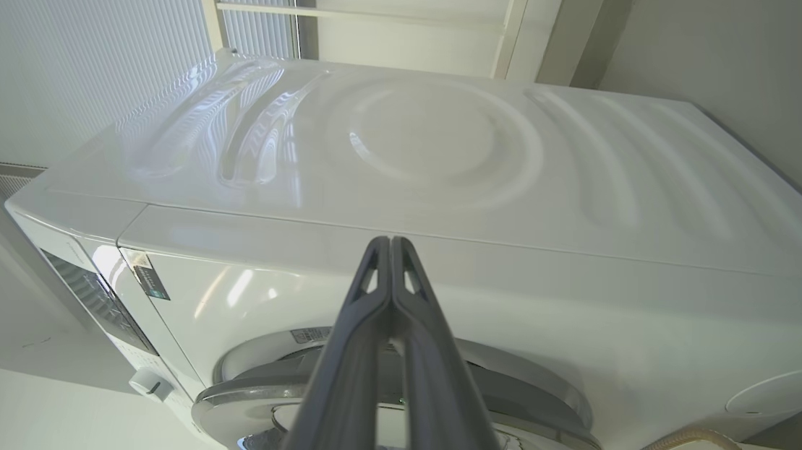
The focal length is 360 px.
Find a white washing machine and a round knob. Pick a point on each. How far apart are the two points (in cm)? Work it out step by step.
White washing machine: pixel (633, 259), depth ~ 28.6 cm
Round knob: pixel (147, 383), depth ~ 43.4 cm
Offset in the image plane ~ 53.1 cm
Depth offset = 43.4 - 28.6 = 14.8 cm
Straight-line distance = sqrt(offset in the image plane**2 + depth offset**2) = sqrt(53.1**2 + 14.8**2) = 55.1 cm
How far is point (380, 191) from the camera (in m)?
0.334
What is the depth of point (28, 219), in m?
0.285
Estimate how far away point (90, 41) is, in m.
1.145
